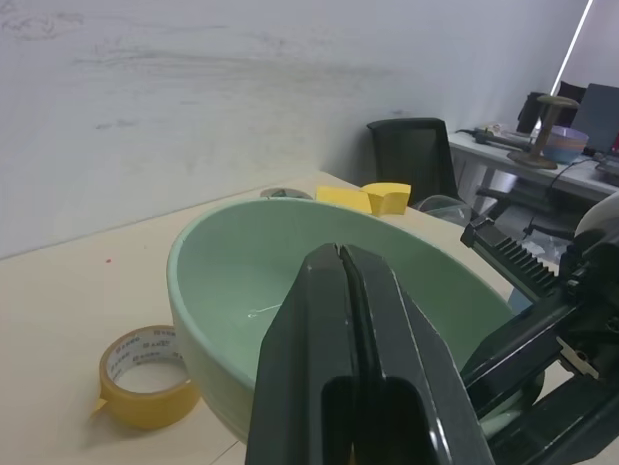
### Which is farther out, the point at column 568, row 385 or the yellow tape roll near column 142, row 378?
The yellow tape roll near column 142, row 378

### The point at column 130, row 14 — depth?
45.7 cm

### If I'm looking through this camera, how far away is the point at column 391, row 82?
94.2 cm

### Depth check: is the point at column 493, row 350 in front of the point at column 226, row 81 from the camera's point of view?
Yes

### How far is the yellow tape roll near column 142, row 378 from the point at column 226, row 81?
43.9 cm

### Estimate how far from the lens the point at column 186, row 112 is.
56.5 cm

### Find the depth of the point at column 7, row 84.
40.1 cm

